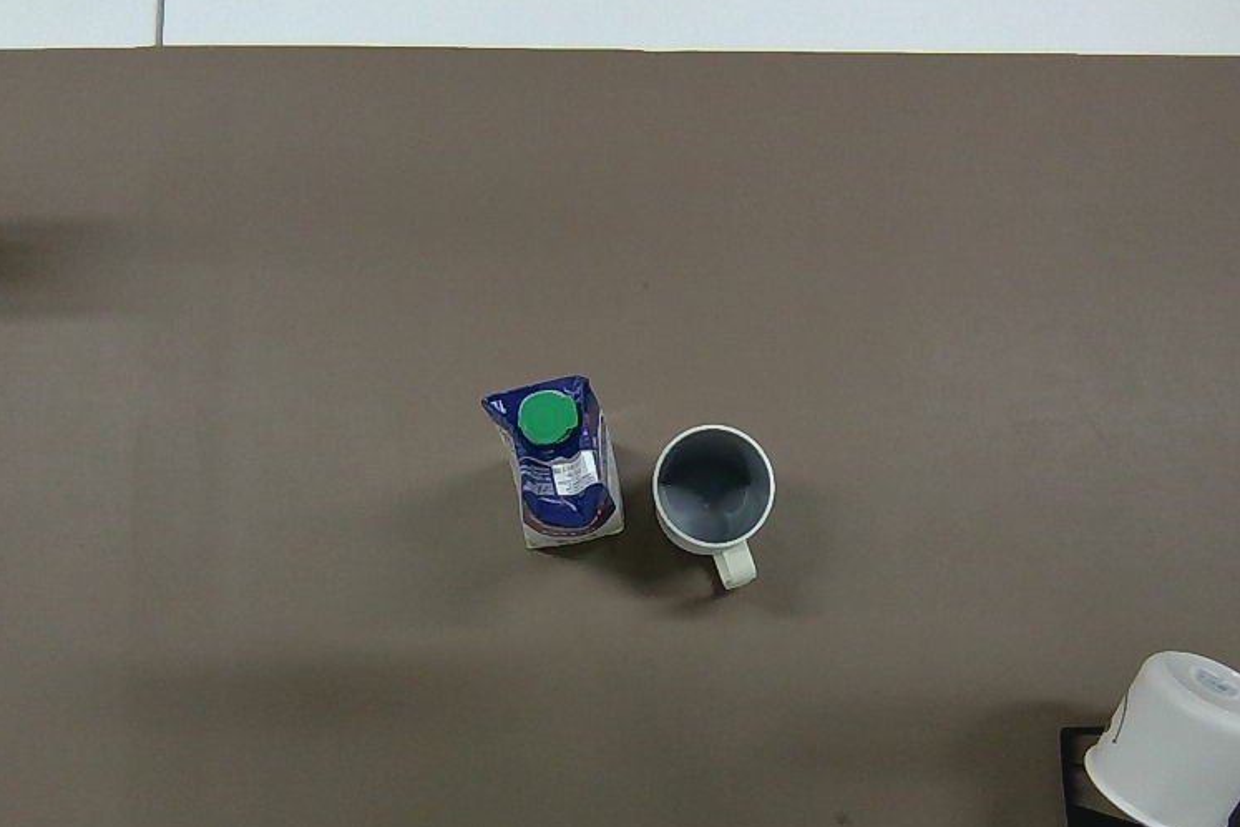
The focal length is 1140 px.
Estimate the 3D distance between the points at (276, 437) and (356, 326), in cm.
10.5
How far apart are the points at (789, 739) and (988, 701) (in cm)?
15.1
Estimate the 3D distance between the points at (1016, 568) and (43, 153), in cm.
81.4
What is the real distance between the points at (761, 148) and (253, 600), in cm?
52.1
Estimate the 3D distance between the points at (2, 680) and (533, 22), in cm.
64.9
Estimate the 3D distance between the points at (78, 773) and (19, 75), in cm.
54.6
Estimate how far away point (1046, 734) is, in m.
0.842
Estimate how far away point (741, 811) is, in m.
0.836
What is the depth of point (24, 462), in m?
0.859
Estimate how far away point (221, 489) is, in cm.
86.5
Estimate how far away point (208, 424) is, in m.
0.868
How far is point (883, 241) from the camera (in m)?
0.881
